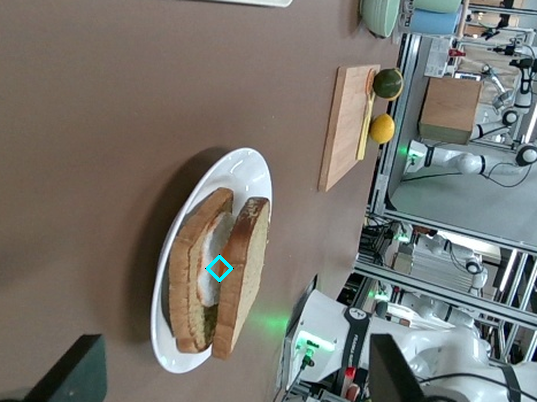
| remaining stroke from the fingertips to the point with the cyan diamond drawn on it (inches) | 9.4 |
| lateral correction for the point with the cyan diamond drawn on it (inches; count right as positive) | -1.3 |
